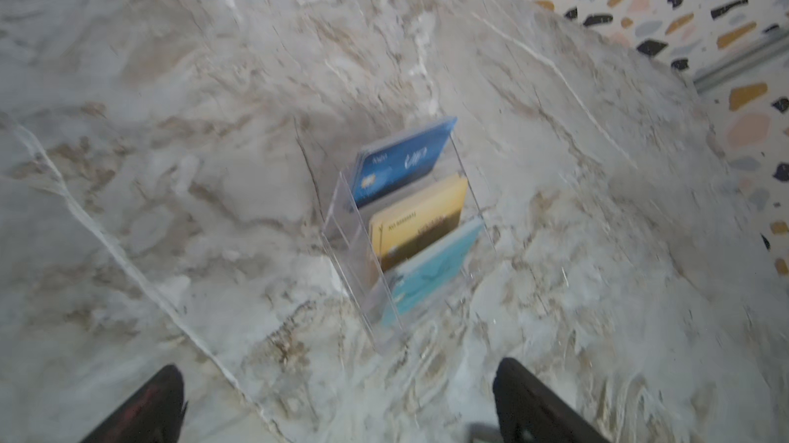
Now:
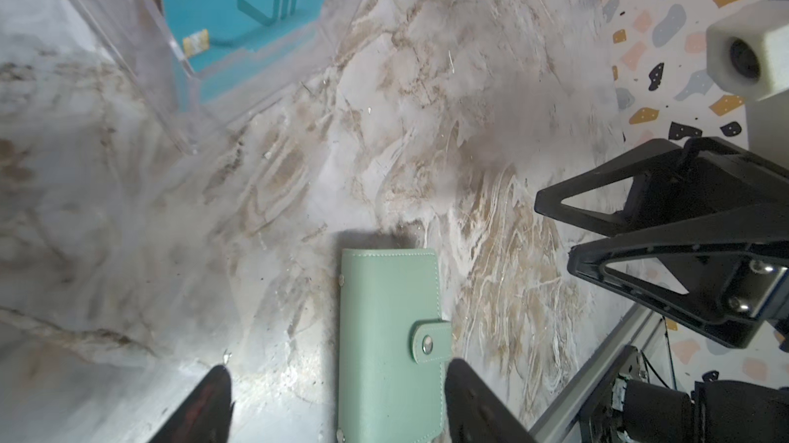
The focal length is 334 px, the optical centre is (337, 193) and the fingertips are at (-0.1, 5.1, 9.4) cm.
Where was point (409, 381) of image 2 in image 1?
out of view
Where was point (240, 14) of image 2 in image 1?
[421, 280]
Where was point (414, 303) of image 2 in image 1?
out of view
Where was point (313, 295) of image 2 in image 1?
out of view
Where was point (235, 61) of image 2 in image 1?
[413, 299]
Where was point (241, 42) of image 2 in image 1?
[419, 290]
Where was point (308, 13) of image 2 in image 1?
[456, 265]
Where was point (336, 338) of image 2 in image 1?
out of view
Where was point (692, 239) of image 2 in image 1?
out of view
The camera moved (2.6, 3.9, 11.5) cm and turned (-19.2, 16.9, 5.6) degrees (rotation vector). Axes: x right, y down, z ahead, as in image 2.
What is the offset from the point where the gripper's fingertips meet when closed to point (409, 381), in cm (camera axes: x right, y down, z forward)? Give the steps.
Match in image 1: out of view, so can't triangulate
Depth by eye: about 19.1 cm
Right of the camera: about 4.2 cm
Down from the camera: about 10.0 cm
From the fingertips = (right, down, depth) - fingertips = (4.2, 10.0, 19.1) - (-0.1, 5.1, 9.4) = (4.3, 4.9, 9.7) cm
Between the fingers? no
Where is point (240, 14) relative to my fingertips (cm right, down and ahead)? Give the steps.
Match in image 1: (421, 280)
Lens distortion: small, but non-square pixels can throw off triangulation
Depth by eye: about 13.1 cm
Right of the camera: about -3.8 cm
Down from the camera: about -6.6 cm
From the fingertips = (right, down, depth) - fingertips = (-3.8, -6.6, 13.1) - (-0.1, 5.1, 9.4) = (-3.7, -11.7, 3.7) cm
Between the fingers? no
